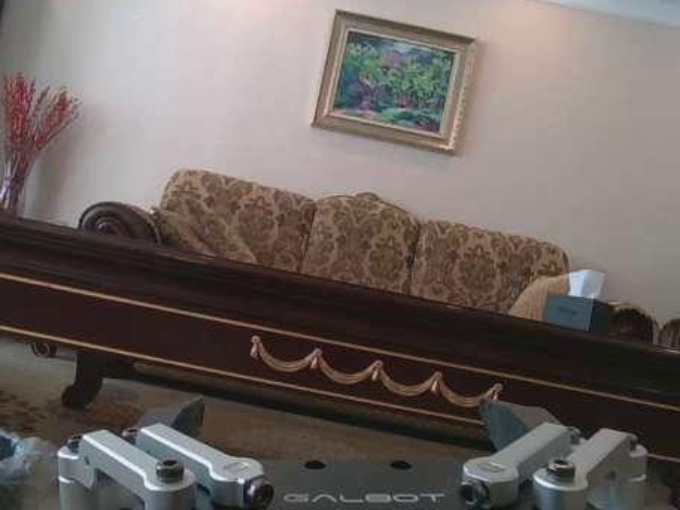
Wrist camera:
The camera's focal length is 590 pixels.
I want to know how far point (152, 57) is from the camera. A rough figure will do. Close to 3.2 m.
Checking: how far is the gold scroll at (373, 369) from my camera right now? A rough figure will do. 1.0 m or so.
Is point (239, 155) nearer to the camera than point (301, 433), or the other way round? It looks like point (301, 433) is nearer.
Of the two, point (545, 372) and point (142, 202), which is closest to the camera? Should be point (545, 372).
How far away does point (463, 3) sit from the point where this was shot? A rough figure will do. Estimated at 3.3 m.
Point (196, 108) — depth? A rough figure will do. About 3.2 m from the camera.
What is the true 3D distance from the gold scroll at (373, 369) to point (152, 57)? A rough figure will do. Approximately 2.7 m.
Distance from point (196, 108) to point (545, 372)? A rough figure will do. Approximately 2.6 m.
